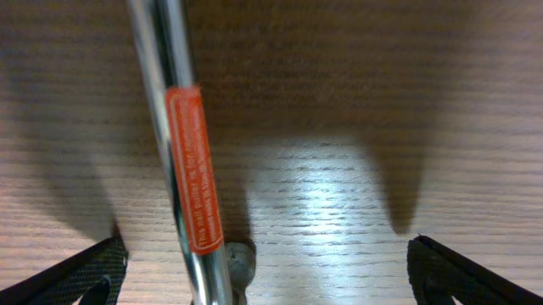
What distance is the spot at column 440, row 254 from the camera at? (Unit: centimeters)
about 7.9 centimeters
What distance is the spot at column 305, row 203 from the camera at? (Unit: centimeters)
about 9.4 centimeters
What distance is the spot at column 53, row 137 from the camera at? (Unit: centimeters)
about 7.9 centimeters
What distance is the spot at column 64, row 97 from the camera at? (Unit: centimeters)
about 7.3 centimeters
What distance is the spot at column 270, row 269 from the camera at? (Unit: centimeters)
about 10.9 centimeters
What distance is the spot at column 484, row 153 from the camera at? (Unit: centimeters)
about 8.8 centimeters
